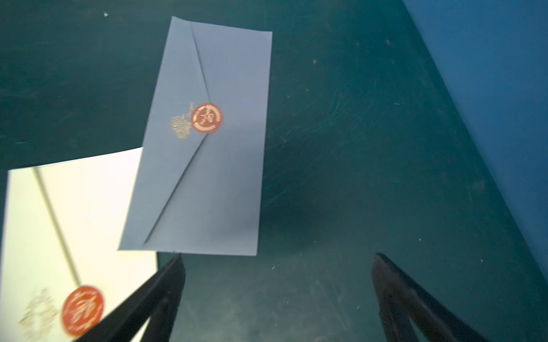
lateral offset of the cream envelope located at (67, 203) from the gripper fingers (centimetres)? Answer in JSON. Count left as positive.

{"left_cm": 18.3}

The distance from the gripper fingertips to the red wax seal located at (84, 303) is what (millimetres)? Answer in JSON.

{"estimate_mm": 169}

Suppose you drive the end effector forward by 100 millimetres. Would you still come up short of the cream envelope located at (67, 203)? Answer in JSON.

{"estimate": false}

